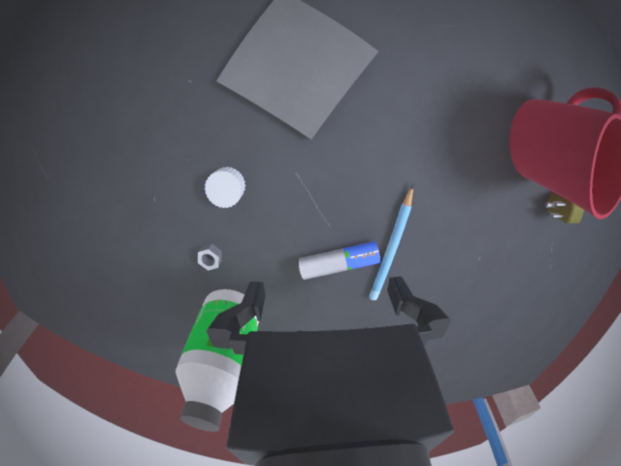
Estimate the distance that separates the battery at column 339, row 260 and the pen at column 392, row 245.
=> Taking depth into account, the battery at column 339, row 260 and the pen at column 392, row 245 are 4.7 cm apart.
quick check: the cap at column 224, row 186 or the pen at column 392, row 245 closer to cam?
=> From the camera's viewpoint, the closer of the cap at column 224, row 186 and the pen at column 392, row 245 is the cap.
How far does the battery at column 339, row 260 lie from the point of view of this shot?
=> The camera is separated from the battery at column 339, row 260 by 20.2 cm.
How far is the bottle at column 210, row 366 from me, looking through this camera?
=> In this image, the depth of the bottle at column 210, row 366 is roughly 16.0 cm.
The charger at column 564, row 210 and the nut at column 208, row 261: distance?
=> Taking depth into account, the charger at column 564, row 210 and the nut at column 208, row 261 are 35.4 cm apart.
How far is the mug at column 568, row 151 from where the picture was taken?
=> In camera coordinates, the mug at column 568, row 151 has a depth of 10.6 cm.
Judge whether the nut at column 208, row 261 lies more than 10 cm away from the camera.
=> yes
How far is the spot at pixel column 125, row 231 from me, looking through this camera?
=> The camera sees the spot at pixel column 125, row 231 at a depth of 20.7 cm.
